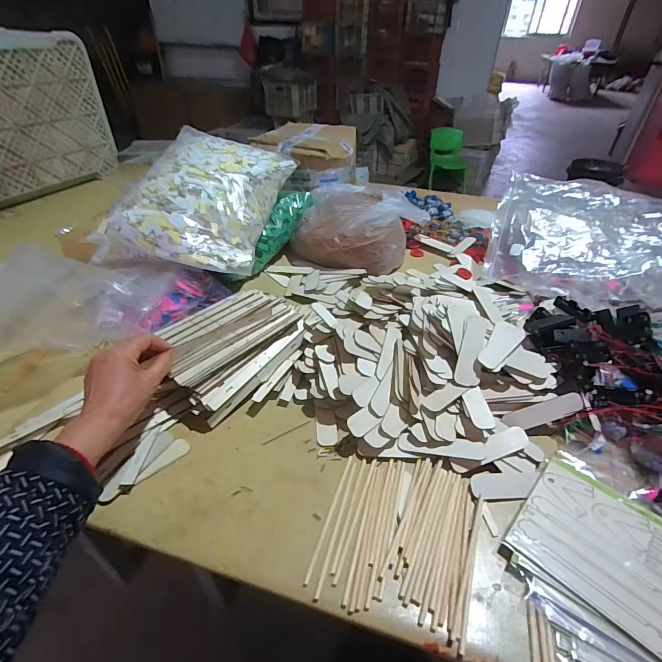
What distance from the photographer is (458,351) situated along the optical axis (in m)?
0.53

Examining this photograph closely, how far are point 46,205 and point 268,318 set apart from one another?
0.98 m

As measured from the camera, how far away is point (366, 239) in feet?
2.50

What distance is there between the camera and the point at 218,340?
525 millimetres

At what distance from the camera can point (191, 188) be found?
0.66m

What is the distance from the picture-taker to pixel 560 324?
1.761ft

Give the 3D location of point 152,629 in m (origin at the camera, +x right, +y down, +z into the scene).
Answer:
(-0.455, 0.762, 0.961)

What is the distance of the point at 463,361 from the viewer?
522 millimetres

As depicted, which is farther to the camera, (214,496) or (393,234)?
(393,234)

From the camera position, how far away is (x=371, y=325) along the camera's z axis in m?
0.56

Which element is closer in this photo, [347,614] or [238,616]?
[347,614]

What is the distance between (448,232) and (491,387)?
0.53 metres

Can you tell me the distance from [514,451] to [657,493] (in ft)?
0.50

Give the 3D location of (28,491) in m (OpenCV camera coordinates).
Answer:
(-0.247, 0.131, 0.308)

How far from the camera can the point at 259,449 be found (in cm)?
48.6

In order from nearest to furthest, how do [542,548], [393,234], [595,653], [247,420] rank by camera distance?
[595,653] → [542,548] → [247,420] → [393,234]

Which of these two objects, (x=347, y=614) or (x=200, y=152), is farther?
(x=200, y=152)

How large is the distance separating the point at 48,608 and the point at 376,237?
3.728 ft

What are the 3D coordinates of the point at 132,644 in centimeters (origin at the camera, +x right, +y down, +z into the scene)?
(-49.0, 77.5, 93.2)

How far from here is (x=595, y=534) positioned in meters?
0.39

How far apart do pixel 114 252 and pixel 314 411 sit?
516mm

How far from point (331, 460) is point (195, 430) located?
18.6 centimetres

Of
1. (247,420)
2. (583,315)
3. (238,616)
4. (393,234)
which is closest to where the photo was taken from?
(247,420)
